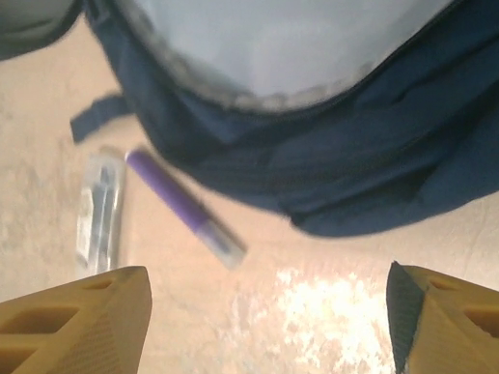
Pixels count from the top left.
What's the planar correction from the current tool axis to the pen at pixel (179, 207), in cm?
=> Left 6.9 cm, down 9.5 cm.
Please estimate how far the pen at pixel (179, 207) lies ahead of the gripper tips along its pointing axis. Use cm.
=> 16.3 cm.
